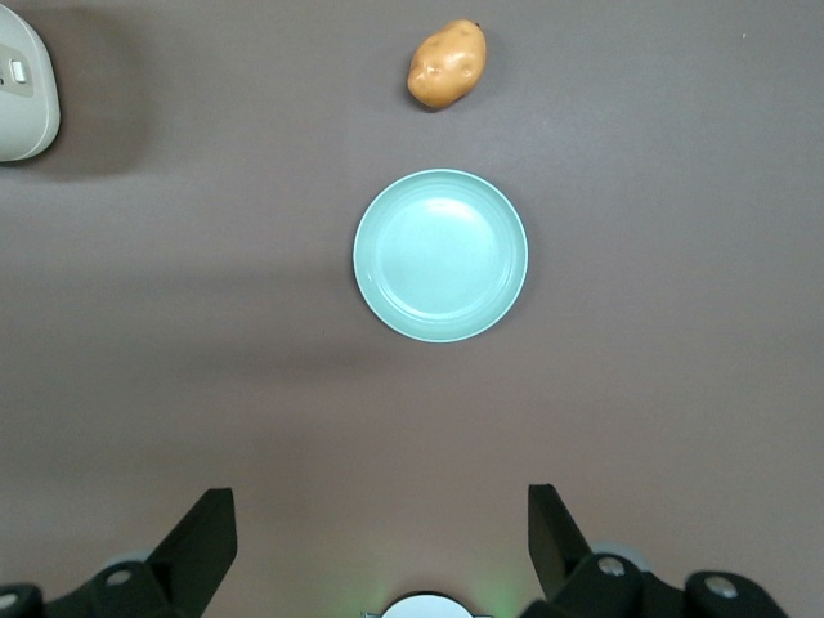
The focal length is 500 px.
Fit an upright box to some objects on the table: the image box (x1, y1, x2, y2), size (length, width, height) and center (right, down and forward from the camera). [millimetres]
- turquoise plate: [354, 169, 528, 342]; [195, 194, 16]; [33, -60, 580] mm

